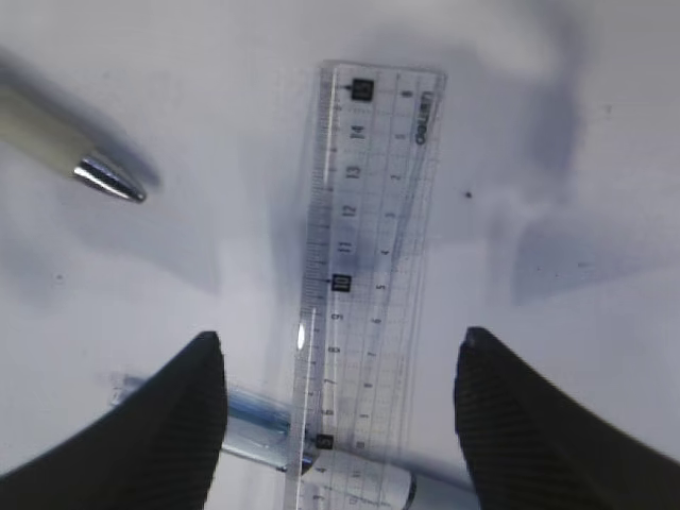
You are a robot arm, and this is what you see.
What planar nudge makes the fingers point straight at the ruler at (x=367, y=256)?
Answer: right by 1 centimeter; up by 1 centimeter
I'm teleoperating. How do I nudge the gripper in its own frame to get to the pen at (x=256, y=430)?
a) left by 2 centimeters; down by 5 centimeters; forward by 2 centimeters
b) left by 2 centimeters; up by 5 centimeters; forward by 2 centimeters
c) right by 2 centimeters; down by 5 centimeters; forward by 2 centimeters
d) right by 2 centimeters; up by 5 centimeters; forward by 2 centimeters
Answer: a
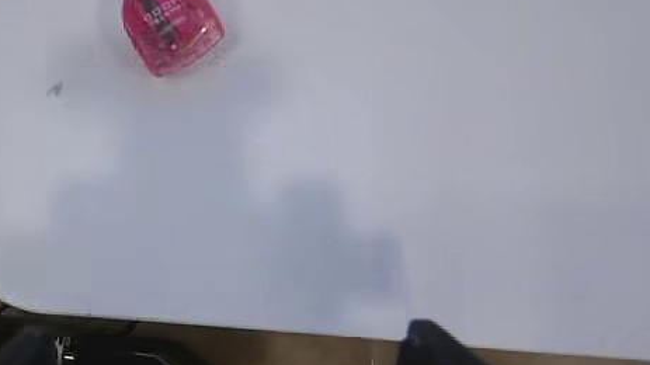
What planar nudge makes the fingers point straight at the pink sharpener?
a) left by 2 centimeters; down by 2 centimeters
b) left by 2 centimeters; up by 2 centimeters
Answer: b
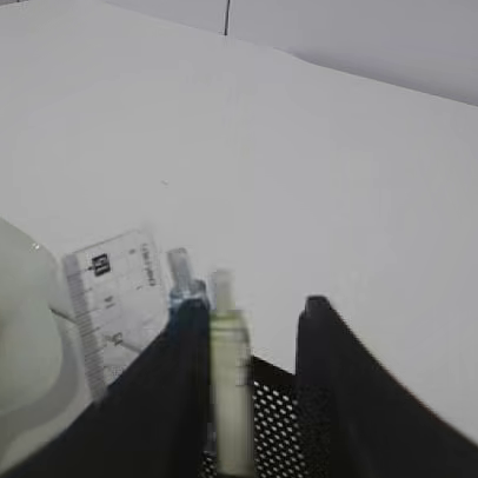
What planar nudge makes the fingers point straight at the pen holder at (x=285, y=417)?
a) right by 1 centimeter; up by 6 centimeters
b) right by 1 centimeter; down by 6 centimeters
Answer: b
